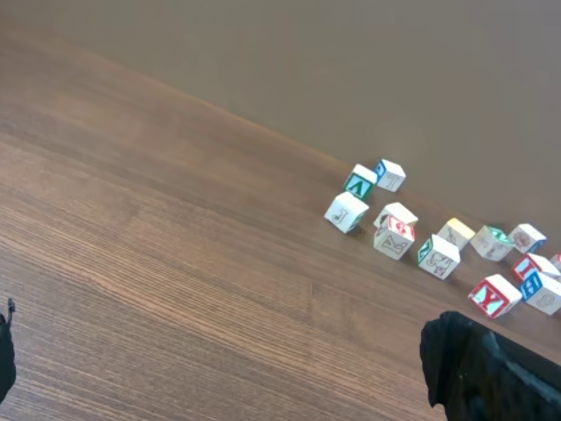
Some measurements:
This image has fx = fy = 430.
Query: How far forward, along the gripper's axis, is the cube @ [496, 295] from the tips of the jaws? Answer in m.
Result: Around 0.268 metres
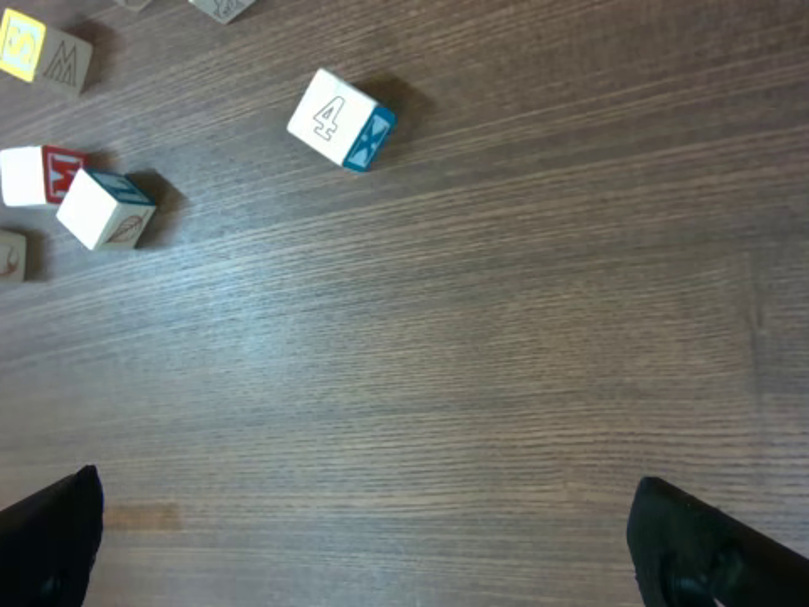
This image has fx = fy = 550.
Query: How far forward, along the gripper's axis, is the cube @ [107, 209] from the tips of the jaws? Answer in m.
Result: Around 0.191 metres
